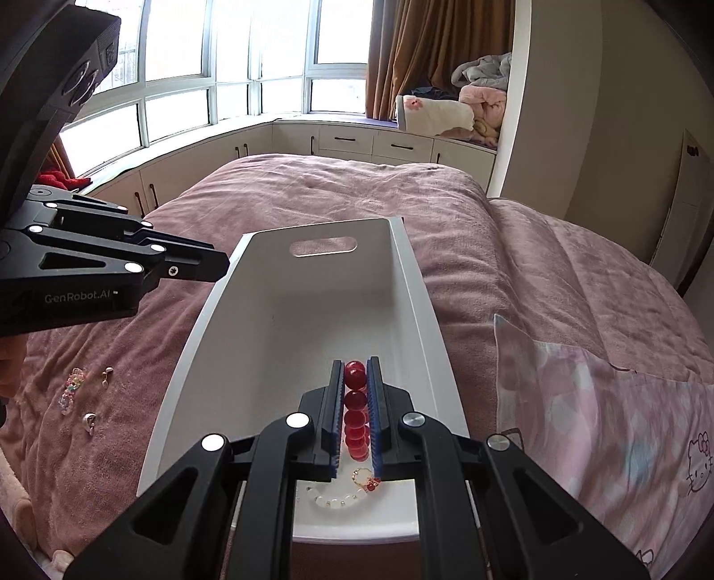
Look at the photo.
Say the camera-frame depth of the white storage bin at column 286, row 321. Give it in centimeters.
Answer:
32
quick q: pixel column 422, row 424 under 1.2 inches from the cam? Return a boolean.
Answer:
False
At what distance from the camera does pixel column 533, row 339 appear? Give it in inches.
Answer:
11
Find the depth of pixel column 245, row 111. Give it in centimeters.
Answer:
200
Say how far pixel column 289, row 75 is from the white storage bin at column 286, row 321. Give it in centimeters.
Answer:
252
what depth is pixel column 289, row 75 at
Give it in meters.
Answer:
1.78
